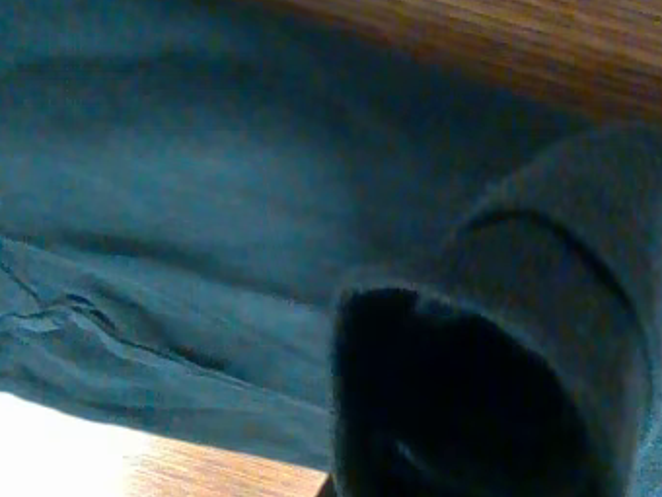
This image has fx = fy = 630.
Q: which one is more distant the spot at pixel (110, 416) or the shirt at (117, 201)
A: The spot at pixel (110, 416).
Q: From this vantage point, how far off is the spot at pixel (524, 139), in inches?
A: 5.1 in.
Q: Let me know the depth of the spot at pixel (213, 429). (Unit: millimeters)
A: 206 mm.
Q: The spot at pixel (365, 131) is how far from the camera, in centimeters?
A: 13.8 cm.
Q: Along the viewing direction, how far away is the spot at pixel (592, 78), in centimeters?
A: 12.2 cm.
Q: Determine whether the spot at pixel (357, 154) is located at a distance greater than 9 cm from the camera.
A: Yes.
